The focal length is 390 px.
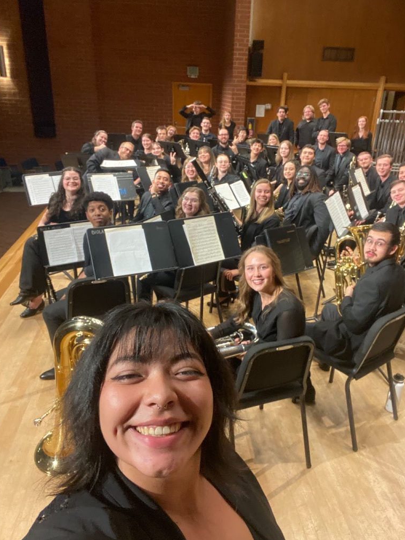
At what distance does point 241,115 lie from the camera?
9.17 m

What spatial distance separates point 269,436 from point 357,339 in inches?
34.5

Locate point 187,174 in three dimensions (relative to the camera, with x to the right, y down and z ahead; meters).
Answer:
(-0.20, -1.30, 5.33)

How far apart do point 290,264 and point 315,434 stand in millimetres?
1481

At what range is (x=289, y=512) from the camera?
2.12 meters

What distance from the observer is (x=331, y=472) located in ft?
7.73

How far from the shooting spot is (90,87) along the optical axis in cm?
973

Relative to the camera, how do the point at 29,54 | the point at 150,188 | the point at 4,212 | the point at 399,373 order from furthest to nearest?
the point at 29,54 > the point at 4,212 > the point at 150,188 > the point at 399,373

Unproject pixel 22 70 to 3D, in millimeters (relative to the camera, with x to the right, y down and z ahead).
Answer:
(-4230, -4713, 9410)

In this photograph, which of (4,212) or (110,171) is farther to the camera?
(4,212)

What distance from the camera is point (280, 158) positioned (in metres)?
6.31

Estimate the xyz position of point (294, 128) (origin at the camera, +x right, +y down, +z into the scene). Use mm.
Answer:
(2403, -3669, 10102)

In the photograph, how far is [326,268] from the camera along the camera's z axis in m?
4.94

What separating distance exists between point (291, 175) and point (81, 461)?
4.53m

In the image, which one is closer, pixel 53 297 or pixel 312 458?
pixel 312 458

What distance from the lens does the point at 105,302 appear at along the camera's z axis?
2834 millimetres

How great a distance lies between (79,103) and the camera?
32.3ft

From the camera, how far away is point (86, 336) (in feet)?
6.24

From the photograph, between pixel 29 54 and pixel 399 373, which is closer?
pixel 399 373

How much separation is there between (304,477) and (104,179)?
12.9ft

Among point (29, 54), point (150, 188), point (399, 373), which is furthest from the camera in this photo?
point (29, 54)

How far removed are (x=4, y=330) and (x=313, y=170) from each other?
358cm

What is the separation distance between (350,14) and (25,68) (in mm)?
7881
